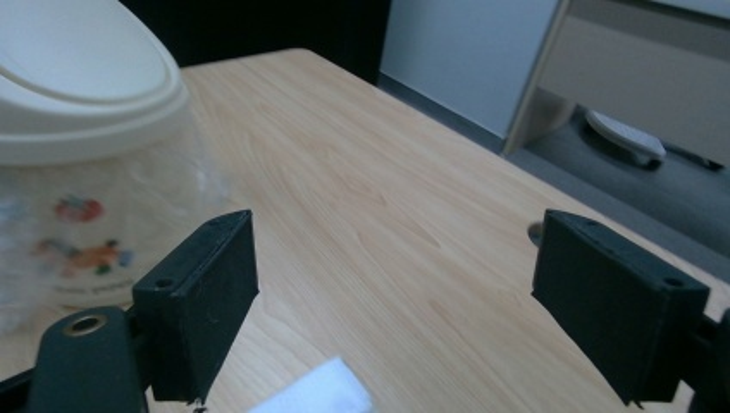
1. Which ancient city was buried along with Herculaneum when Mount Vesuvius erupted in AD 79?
Pompeii was buried along with Herculaneum in that eruption.
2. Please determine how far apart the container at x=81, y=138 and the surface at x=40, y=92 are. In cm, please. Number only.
2.5
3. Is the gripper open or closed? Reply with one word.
Open
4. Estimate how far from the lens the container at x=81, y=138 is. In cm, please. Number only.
18.4
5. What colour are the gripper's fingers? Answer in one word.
Black
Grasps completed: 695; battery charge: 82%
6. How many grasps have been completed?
695 grasps
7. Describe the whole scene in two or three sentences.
Two dark gripper fingers reach over a light wood-grain tabletop, with a white item lying near the bottom edge. On the left stands a see-through container with a pale lid and small colourful pictures on its side. Beyond the table are a grey floor and pale panels.
